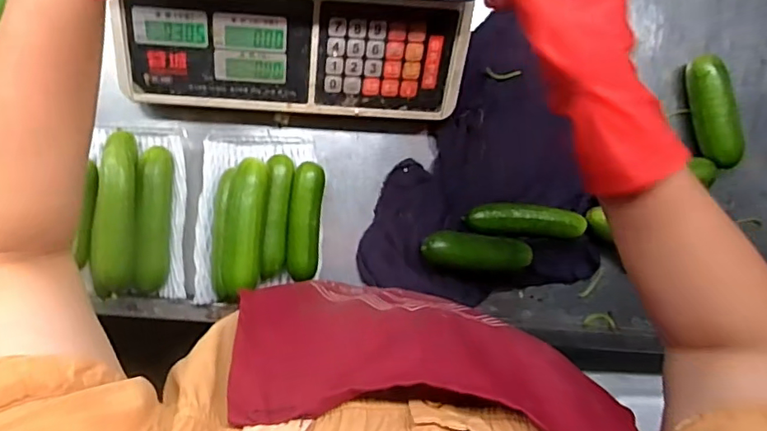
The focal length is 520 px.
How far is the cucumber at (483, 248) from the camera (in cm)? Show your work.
Opposite edges: (420, 246), (532, 259)
Actual size ≈ 10.8 cm
Size in the image = √((532 − 420)² + (259 − 246)²) = 113 px
Distance from the camera = focal length × actual size ÷ size in the image = 520 × 10.8 ÷ 113 = 49.7 cm
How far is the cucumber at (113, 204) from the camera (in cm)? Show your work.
Opposite edges: (117, 130), (109, 297)
Actual size ≈ 15.2 cm
Size in the image = √((117 − 109)² + (297 − 130)²) = 167 px
Distance from the camera = focal length × actual size ÷ size in the image = 520 × 15.2 ÷ 167 = 47.3 cm
